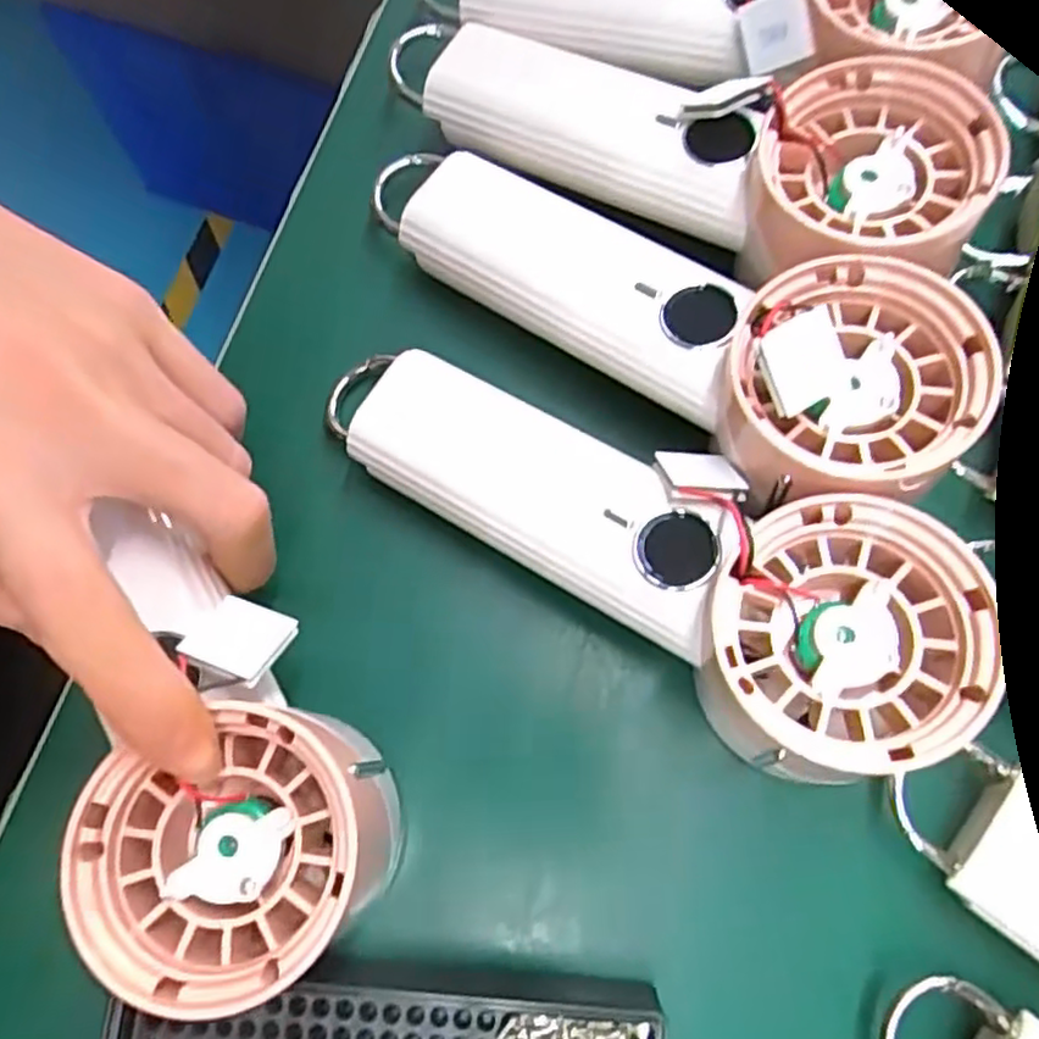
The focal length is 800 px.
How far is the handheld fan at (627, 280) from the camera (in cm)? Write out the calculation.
Opposite edges: (375, 215), (1001, 369)
Real size ≈ 18.8 cm
Size in the image = √((1001 − 375)² + (369 − 215)²) = 645 px
Distance from the camera = focal length × real size ÷ size in the image = 800 × 18.8 ÷ 645 = 23.3 cm
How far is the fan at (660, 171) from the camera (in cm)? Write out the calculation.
Opposite edges: (400, 94), (1008, 139)
Real size ≈ 19.3 cm
Size in the image = √((1008 − 400)² + (139 − 94)²) = 610 px
Distance from the camera = focal length × real size ÷ size in the image = 800 × 19.3 ÷ 610 = 25.3 cm
